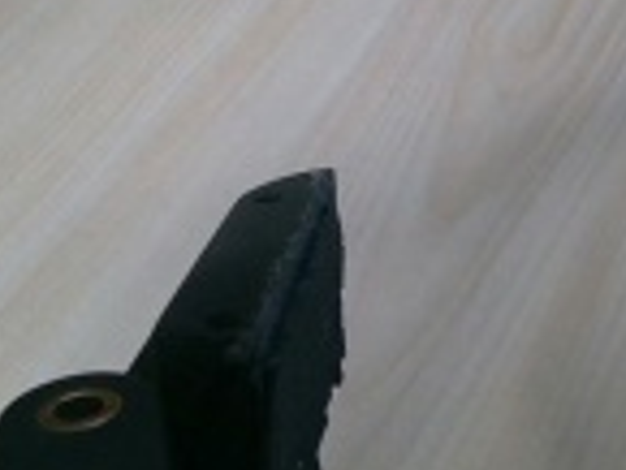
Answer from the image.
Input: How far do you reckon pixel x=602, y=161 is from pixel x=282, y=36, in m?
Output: 0.083 meters.
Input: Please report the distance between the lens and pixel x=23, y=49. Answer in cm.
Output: 23.4 centimeters.
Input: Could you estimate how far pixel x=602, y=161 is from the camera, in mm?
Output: 197 millimeters.
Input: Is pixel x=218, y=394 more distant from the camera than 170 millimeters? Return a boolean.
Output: False
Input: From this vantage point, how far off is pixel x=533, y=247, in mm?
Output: 187 millimeters.
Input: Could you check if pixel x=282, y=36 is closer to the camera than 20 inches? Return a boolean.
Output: True
